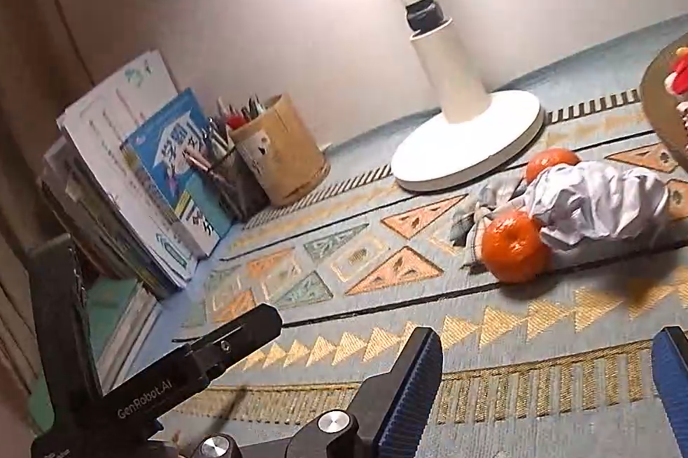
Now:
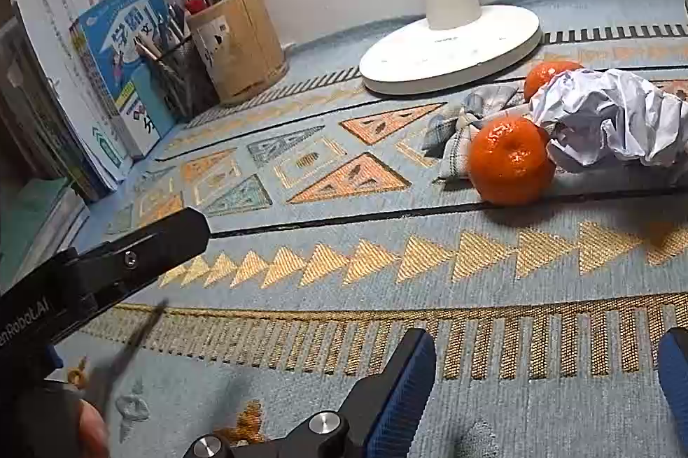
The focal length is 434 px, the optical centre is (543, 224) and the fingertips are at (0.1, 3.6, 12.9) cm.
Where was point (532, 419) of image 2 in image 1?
[539, 446]
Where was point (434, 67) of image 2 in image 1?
[454, 162]
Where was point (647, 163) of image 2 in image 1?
[614, 238]
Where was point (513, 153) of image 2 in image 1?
[514, 243]
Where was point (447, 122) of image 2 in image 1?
[466, 216]
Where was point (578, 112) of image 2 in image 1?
[553, 207]
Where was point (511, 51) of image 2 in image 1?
[518, 138]
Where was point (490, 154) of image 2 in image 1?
[496, 246]
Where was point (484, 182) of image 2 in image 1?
[495, 267]
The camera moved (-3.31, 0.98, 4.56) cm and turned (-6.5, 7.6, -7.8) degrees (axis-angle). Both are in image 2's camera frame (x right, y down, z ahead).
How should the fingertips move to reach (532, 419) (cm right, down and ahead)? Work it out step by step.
Same point in image 1: (539, 446)
Lens distortion: large, but it has little effect on this depth
With the camera's turn undone = (539, 446) rotated by (6.5, -7.6, 7.8) degrees = (457, 383)
Disparity in x = 457 - 532 = -75 px
Pixels from centre = 457 - 543 = -86 px
Depth = (focal length * move right - pixels from centre * move ahead) / disparity = (434 * (-3.31) - (-86) * 4.56) / (-75) = (-1436.54 - (-392.16)) / (-75) = -1044.38 / (-75) = 13.9 cm
Right of the camera: about -0.4 cm
Down from the camera: about 6.8 cm
Offset = (right, down, depth) - fingertips = (-0.4, 6.8, 13.9) - (0.1, 3.6, 12.9) = (-0.5, 3.2, 1.0) cm
Between the fingers? no
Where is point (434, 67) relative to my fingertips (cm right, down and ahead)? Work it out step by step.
Same point in image 1: (454, 162)
Lens distortion: too large to triangulate
Depth by eye: about 29.4 cm
Right of the camera: about -8.0 cm
Down from the camera: about -11.5 cm
Offset = (right, down, depth) - fingertips = (-8.0, -11.5, 29.4) - (0.1, 3.6, 12.9) = (-8.1, -15.1, 16.5) cm
Between the fingers? no
